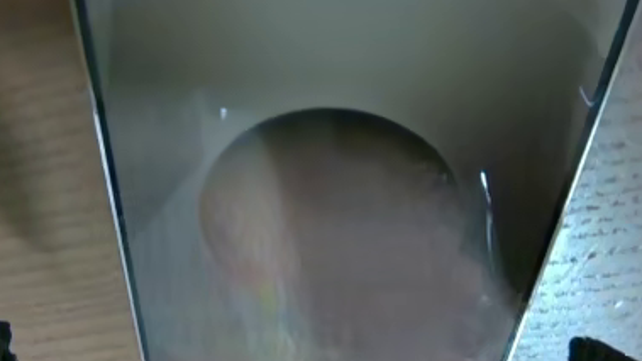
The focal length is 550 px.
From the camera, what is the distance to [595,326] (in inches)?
4.90

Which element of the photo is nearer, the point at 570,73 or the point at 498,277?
the point at 570,73

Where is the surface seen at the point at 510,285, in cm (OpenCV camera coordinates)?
(3.6, 2.0, 10.5)

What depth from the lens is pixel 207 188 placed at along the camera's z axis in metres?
0.095

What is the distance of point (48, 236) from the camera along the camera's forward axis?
11.2 centimetres

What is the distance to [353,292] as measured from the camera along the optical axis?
4.25 inches

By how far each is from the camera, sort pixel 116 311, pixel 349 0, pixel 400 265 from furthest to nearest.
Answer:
pixel 116 311
pixel 400 265
pixel 349 0

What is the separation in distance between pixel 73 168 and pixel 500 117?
0.077 meters

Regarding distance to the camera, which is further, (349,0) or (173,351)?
(173,351)

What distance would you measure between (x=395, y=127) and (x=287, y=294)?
0.042 meters

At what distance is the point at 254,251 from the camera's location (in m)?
0.103

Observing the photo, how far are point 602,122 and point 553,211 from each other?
1.8 centimetres

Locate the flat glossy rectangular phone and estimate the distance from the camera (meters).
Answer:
[349,207], 0.097 meters

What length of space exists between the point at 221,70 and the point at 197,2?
10mm

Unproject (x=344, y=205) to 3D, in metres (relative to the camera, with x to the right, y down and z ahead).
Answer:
(0.004, 0.004, 0.097)

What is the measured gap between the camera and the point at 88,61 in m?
0.082

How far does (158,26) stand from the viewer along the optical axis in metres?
0.079

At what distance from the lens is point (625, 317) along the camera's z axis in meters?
0.123
